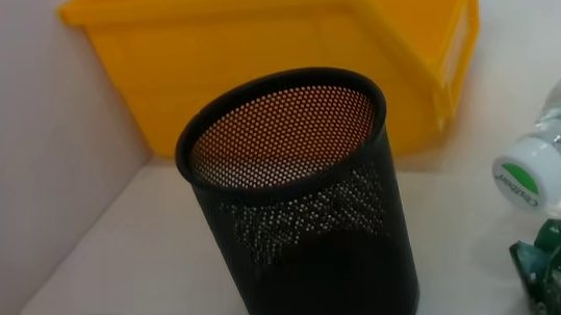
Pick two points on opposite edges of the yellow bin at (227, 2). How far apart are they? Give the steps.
Physical size ≈ 23.5 cm
Edges: (91, 37), (477, 32)
Size in pixels = sqrt((477 - 91)^2 + (37 - 32)^2) = 386 px
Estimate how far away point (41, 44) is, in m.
0.351
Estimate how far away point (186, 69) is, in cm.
36.1
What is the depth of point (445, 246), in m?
0.306
